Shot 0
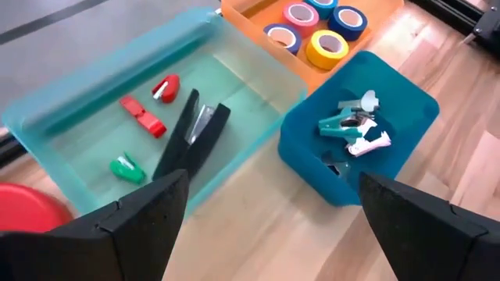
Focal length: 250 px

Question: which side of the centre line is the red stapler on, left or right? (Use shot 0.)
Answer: Left.

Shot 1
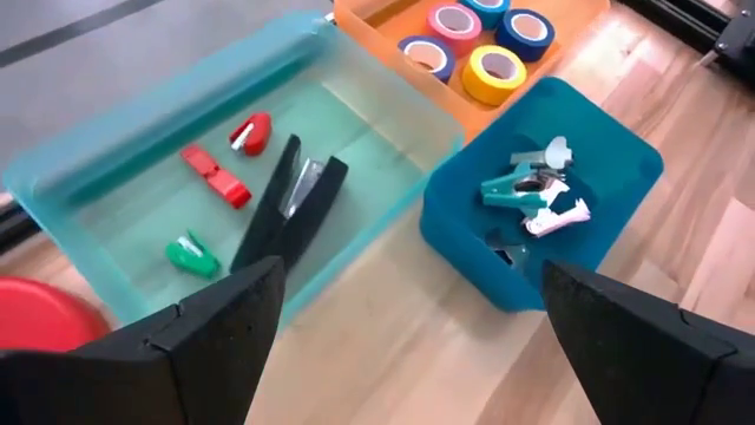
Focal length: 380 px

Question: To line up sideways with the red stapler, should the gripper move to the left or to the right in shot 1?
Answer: Left.

